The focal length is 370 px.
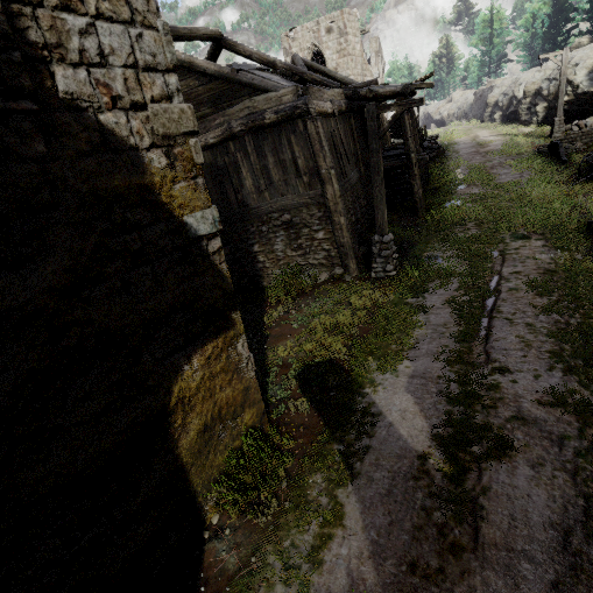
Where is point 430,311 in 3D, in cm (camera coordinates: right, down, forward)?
(334, 39, 912)

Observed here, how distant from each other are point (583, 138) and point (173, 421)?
25.2m

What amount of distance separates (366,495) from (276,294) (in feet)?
26.4

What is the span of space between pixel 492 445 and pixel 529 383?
66.5 inches

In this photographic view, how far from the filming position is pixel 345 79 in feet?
74.5

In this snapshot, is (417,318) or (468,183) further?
(468,183)

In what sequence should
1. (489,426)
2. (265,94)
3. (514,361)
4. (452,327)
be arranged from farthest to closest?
(265,94)
(452,327)
(514,361)
(489,426)

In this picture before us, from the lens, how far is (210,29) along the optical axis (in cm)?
1470

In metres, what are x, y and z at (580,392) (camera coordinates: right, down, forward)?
(4.76, 1.60, 5.94)

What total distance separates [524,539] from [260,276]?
10827 mm

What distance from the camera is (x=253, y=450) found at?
21.5ft

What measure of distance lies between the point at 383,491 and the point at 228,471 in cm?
246

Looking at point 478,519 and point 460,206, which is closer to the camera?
point 478,519

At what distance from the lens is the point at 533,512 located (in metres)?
4.47

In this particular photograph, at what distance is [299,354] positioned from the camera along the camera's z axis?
9046mm

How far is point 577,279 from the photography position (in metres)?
9.00

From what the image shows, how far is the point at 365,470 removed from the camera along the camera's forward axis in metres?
5.56

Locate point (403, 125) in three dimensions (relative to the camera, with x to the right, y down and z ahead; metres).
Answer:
(4.19, -6.61, 14.78)

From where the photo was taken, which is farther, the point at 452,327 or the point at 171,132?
the point at 452,327

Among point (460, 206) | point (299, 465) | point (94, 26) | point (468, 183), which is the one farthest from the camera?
point (468, 183)

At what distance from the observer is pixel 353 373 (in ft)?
25.8

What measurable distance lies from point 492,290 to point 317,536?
24.1 feet

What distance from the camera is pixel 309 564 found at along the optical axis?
4609 millimetres
